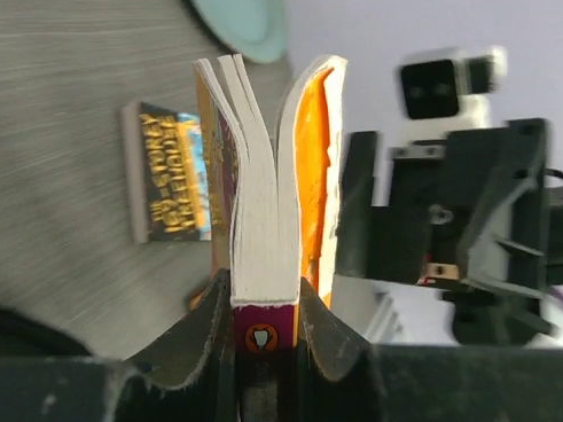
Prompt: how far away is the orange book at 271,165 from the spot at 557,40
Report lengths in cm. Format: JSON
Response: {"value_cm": 62}

